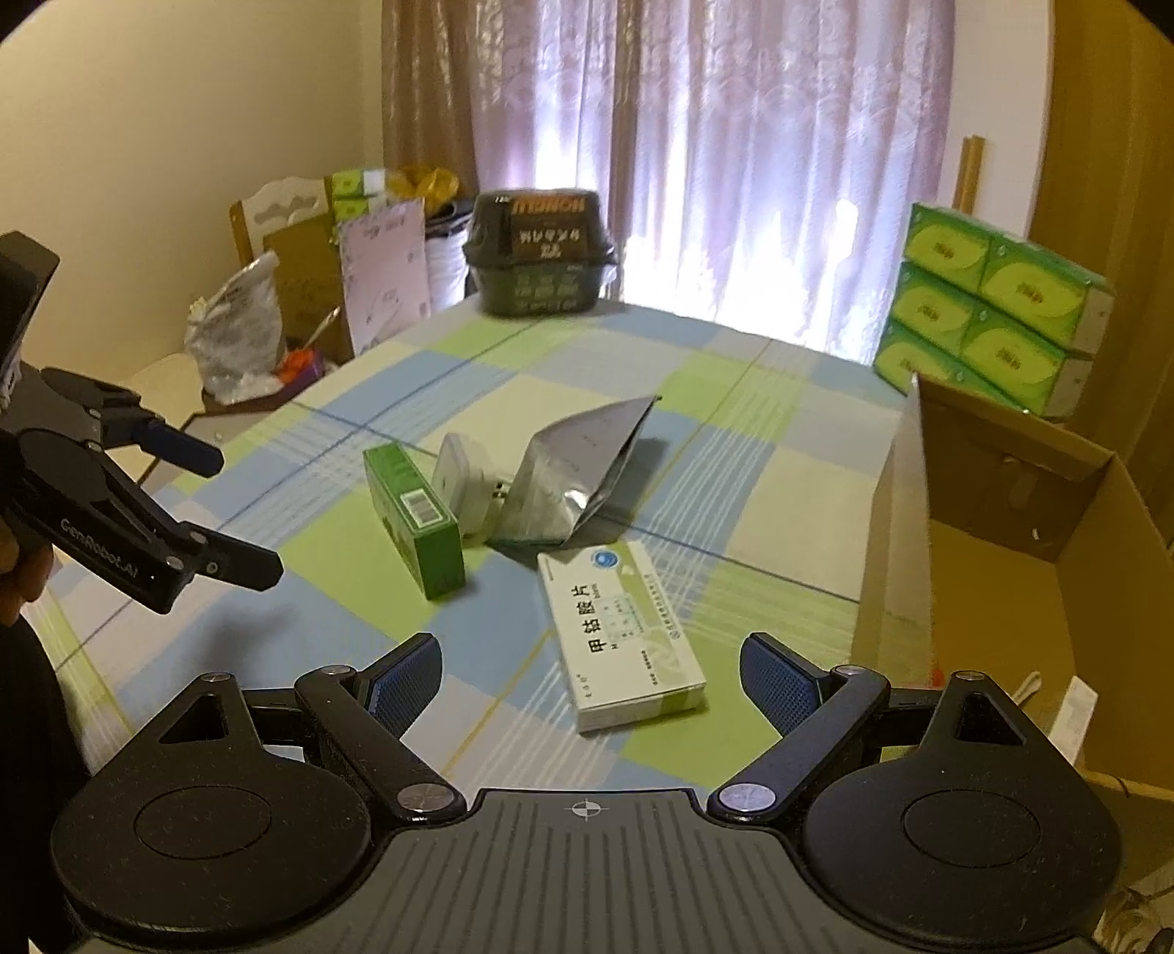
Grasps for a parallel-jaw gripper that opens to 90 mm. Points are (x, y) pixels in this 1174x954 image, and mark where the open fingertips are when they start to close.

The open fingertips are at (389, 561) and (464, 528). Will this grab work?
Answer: Yes

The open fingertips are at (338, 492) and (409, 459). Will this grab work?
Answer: No

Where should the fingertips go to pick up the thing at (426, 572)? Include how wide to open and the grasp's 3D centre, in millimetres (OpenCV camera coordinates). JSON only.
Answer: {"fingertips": [[361, 520], [435, 481]], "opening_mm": 66, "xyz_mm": [-138, -5, 393]}

